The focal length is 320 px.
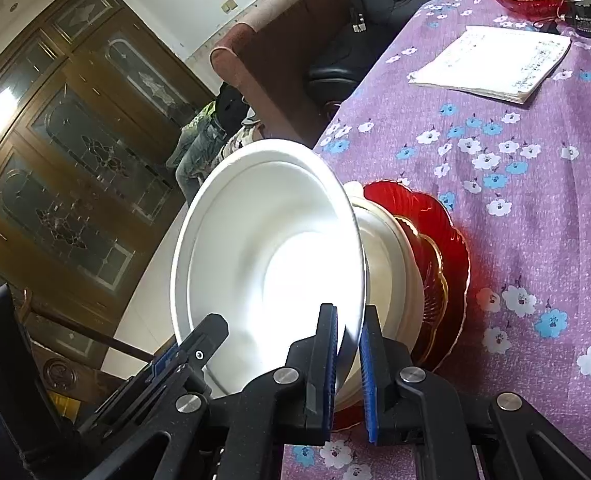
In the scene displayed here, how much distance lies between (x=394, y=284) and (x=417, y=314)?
2.7 centimetres

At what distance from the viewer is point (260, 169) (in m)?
0.18

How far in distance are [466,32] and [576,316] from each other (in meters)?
0.46

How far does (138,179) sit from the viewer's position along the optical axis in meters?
2.78

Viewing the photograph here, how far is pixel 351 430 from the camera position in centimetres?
19.4

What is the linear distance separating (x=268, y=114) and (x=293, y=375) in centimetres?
146.0

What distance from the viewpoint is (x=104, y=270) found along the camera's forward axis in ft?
8.67

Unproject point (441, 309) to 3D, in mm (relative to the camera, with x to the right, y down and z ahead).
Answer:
(90, 44, 180)

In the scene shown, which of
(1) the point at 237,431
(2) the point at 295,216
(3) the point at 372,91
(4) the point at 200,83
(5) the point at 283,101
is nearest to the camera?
(1) the point at 237,431

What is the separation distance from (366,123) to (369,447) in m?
0.36

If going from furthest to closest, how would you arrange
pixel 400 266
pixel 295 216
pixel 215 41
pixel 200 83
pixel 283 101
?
pixel 200 83, pixel 215 41, pixel 283 101, pixel 295 216, pixel 400 266

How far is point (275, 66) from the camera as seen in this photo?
4.083ft

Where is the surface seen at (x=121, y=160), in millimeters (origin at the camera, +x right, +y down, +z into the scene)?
(-1678, -716, 2626)

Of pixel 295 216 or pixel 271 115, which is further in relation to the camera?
pixel 271 115

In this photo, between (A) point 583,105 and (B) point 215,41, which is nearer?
(A) point 583,105

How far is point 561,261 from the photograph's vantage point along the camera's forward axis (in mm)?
162

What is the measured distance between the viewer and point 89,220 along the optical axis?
249.1cm

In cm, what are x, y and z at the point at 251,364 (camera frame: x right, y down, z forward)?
(-2.9, 7.6, 18.5)

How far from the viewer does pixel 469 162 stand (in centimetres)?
25.9

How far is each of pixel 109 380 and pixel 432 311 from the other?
0.93 meters

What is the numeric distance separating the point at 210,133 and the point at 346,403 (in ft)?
6.73

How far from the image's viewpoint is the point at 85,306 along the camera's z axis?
252.9cm

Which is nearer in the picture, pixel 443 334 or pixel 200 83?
pixel 443 334
